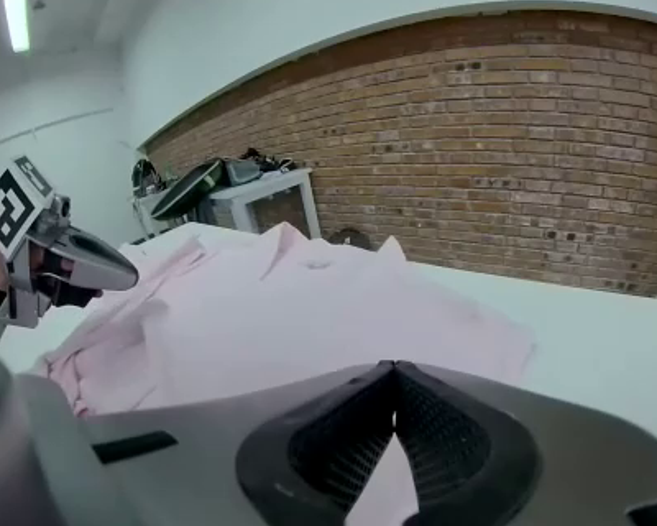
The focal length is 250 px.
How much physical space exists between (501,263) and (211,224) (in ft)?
5.223

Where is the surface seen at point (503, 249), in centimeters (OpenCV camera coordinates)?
(87.1, -6.1, 104.0)

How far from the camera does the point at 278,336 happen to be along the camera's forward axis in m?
0.226

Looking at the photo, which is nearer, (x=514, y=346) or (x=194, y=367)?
(x=514, y=346)

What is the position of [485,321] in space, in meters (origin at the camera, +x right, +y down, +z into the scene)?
(0.124, 0.050, 0.172)

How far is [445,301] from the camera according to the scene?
20.5 cm

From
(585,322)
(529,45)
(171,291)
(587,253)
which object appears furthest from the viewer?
(587,253)

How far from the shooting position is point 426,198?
1184mm

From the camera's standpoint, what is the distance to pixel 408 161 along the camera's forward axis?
1.152m

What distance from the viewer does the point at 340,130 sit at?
4.287 feet

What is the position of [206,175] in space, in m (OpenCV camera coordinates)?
(-0.631, -0.427, 1.204)

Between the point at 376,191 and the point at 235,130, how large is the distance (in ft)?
4.362

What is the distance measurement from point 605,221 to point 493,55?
902 millimetres

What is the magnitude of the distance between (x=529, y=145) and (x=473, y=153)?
0.839ft

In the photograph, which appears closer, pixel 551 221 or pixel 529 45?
pixel 529 45

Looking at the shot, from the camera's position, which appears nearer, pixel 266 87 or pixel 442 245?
pixel 442 245

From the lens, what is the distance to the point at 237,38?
1.286 m

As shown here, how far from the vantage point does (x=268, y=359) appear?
203mm

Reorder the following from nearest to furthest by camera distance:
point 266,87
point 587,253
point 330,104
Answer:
point 587,253
point 330,104
point 266,87

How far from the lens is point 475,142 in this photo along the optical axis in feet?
2.954

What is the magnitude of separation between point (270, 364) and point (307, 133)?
1.536 metres

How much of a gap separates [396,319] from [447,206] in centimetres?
111.9

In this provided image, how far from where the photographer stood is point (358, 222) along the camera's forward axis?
1535 mm
